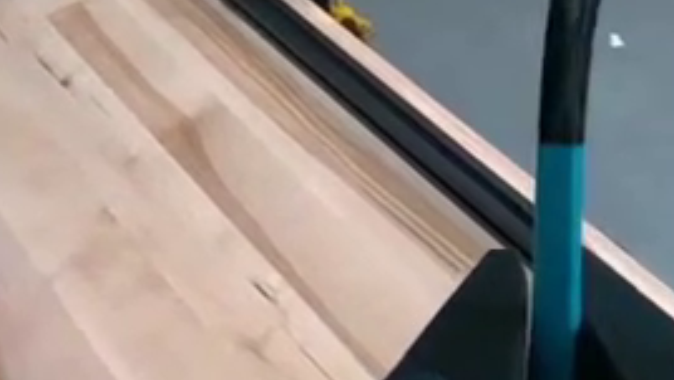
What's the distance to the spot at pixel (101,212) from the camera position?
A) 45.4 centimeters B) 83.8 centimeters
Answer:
A
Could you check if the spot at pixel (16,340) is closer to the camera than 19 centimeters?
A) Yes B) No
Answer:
B
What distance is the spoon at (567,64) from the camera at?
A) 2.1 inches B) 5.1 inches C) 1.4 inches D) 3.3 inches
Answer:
D
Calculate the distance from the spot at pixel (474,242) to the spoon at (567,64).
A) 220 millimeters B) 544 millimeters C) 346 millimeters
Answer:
C
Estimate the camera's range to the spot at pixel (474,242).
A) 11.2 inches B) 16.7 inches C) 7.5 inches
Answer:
B
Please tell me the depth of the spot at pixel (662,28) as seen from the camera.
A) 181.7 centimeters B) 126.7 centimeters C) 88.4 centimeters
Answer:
A
